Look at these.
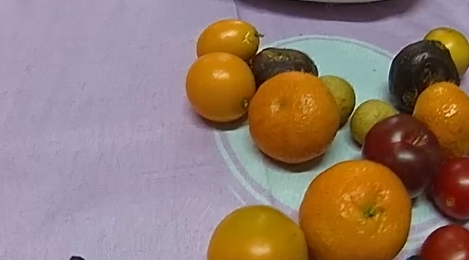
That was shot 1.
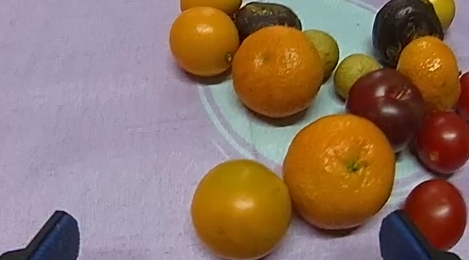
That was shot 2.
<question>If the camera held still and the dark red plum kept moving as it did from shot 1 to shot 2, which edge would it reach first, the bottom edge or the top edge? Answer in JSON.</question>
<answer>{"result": "the top edge"}</answer>
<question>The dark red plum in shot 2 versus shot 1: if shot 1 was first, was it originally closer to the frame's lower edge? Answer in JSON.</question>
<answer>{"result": "yes"}</answer>
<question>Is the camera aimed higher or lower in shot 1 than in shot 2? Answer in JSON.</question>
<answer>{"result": "higher"}</answer>
